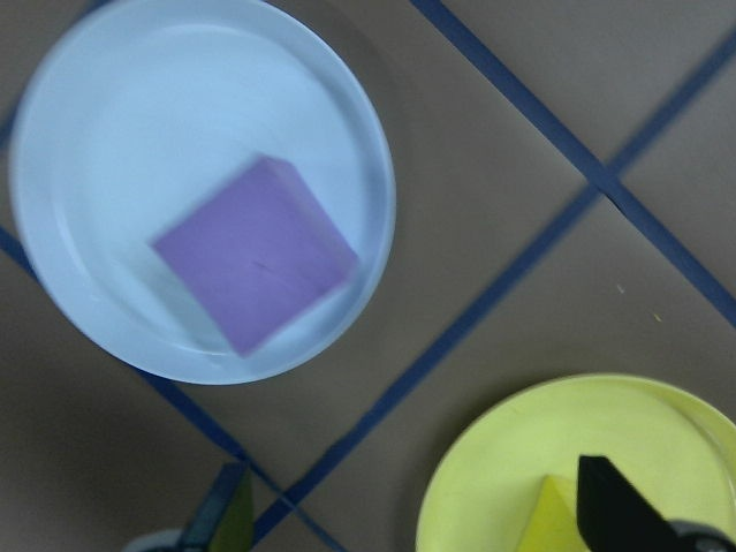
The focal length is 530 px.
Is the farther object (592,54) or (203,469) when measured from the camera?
(203,469)

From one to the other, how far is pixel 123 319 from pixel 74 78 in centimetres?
12.4

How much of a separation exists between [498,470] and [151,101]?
0.268 m

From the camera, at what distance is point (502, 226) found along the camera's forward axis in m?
0.277

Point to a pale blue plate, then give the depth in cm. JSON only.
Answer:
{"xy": [105, 104], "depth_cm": 27.3}

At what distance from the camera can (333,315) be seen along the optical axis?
0.911 feet

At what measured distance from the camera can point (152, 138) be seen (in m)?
0.276

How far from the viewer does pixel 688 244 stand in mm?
274

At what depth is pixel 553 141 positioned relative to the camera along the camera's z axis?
27.0 cm

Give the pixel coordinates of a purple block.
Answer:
(252, 254)

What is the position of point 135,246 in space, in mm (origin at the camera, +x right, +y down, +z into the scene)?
(-123, -16, 283)

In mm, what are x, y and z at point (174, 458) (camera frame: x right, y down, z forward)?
(-110, 103, 303)

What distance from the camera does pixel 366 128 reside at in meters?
0.267

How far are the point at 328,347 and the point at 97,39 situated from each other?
19.3 cm

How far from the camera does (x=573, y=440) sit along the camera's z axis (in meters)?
0.287

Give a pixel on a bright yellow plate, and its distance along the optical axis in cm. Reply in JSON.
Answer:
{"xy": [524, 444], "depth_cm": 28.8}

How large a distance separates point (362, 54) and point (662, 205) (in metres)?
0.172

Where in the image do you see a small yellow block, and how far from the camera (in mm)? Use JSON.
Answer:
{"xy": [551, 515], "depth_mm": 278}

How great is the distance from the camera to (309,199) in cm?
27.5

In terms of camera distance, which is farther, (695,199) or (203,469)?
(203,469)
